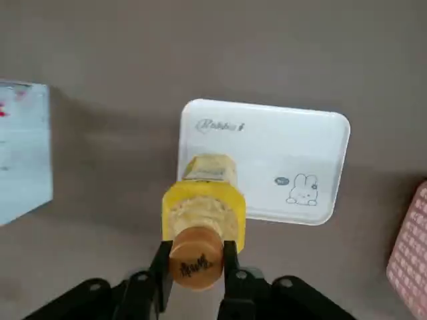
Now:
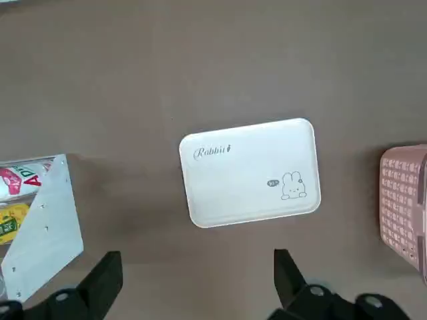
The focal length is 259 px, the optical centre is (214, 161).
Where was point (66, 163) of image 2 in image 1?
[47, 97]
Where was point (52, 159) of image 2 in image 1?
[27, 87]
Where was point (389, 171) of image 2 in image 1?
[426, 206]
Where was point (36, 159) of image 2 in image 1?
[12, 82]
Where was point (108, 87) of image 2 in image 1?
[112, 14]
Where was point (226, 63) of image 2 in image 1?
[266, 19]
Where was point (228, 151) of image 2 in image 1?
[240, 130]
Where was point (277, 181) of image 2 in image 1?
[288, 181]
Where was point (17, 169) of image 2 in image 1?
out of view
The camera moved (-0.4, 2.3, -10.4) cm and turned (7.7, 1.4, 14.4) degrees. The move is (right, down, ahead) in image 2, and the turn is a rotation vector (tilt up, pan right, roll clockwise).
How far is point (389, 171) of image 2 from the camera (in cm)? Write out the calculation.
Same point in image 1: (426, 206)
Lens distortion: small
With the camera's turn undone = (426, 206) rotated by (-7.7, -1.4, -14.4) degrees = (428, 187)
Shift in x = 428 - 389 = 39 px
Pixels from centre = 428 - 214 = 214 px
Depth = (focal length * move right - pixels from centre * move ahead) / shift = (259 * (-0.4) - 214 * (-10.4)) / 39 = (-103.6 - (-2225.6)) / 39 = 2122 / 39 = 54.4 cm
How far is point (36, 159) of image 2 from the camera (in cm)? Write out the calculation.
Same point in image 1: (12, 82)
Lens distortion: small
With the camera's turn undone = (12, 82) rotated by (-7.7, -1.4, -14.4) degrees = (-4, 170)
Shift in x = -4 - 36 = -40 px
Pixels from centre = -4 - 214 = -218 px
Depth = (focal length * move right - pixels from centre * move ahead) / shift = (259 * (-0.4) - (-218) * (-10.4)) / (-40) = (-103.6 - 2267.2) / (-40) = -2370.8 / (-40) = 59.3 cm
